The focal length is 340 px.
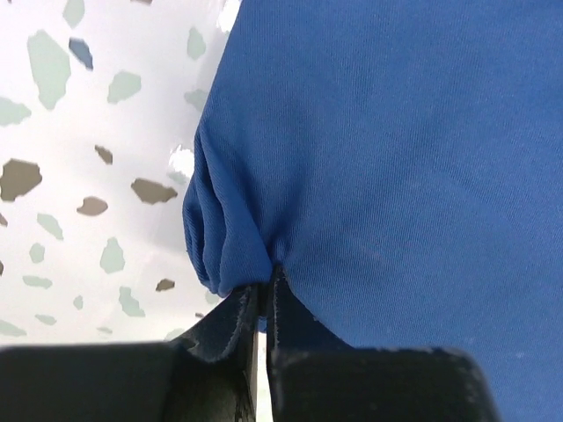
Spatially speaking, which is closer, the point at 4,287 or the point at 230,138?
the point at 230,138

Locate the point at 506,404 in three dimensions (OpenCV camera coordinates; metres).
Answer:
(0.110, 0.096, 0.170)

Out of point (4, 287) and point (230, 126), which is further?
point (4, 287)

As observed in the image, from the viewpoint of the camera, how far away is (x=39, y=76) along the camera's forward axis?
0.420 feet

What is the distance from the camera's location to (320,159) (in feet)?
0.436

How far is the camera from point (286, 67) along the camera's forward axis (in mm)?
121

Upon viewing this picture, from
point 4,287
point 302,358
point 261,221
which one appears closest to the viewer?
point 302,358

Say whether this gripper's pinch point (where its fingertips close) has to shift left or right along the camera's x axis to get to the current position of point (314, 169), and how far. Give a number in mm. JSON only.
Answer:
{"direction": "right", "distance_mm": 19}

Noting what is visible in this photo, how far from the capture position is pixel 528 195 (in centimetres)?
13.4

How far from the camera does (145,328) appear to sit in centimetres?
17.4

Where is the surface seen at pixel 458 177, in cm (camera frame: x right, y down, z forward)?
(6.7, -1.4, 13.3)

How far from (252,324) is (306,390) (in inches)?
2.21

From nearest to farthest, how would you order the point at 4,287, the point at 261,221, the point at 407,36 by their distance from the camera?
the point at 407,36
the point at 261,221
the point at 4,287

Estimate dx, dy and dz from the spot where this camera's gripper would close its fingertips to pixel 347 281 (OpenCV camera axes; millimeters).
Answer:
(34, 5, 2)

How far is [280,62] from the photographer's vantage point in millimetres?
121

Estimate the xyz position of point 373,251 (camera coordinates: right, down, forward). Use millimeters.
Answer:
(36, 16, 145)

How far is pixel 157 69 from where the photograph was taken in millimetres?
125

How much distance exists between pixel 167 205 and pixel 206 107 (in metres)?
0.045

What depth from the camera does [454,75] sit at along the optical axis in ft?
0.391

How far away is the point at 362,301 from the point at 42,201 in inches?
5.83

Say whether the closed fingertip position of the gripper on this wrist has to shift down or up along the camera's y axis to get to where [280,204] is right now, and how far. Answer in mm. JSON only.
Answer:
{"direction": "up", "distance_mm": 28}

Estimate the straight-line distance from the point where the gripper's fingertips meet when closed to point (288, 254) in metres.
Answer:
0.011

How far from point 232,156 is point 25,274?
122mm

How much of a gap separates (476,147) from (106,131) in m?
0.144

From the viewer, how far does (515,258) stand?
143 millimetres

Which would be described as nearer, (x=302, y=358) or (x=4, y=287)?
(x=302, y=358)

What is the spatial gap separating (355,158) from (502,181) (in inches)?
2.30
